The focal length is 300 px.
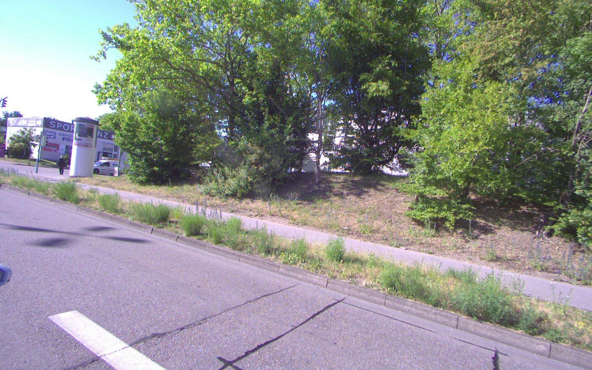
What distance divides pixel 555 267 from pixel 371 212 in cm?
544

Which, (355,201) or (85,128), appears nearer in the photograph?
(355,201)

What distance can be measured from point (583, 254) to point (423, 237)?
3.79 meters

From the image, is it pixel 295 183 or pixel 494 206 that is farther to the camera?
pixel 295 183

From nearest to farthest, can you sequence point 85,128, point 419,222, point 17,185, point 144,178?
1. point 419,222
2. point 17,185
3. point 144,178
4. point 85,128

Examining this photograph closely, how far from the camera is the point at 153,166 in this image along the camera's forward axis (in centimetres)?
1938

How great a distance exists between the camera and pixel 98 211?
9396 millimetres

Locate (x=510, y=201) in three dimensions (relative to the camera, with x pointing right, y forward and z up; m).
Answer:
(6.93, 9.88, -0.27)

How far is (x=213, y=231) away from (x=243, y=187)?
667cm

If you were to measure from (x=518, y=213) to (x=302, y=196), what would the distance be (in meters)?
7.83

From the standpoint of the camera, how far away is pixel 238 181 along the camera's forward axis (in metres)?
13.9

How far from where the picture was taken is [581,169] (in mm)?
9316

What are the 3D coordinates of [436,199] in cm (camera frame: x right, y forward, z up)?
(478, 1044, -18)

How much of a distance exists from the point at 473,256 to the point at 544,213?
108 inches

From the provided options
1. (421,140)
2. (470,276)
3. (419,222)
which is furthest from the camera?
(421,140)

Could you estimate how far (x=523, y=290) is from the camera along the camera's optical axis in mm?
5435

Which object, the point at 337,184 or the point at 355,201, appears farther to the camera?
the point at 337,184

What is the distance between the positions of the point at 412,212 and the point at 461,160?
2374 millimetres

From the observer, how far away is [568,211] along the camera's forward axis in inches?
340

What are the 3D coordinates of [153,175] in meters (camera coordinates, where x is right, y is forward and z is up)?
(-8.16, 17.30, 0.98)

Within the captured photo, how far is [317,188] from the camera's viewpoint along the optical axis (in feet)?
45.8

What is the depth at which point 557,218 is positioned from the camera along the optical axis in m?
9.34

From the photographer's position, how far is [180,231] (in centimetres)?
776
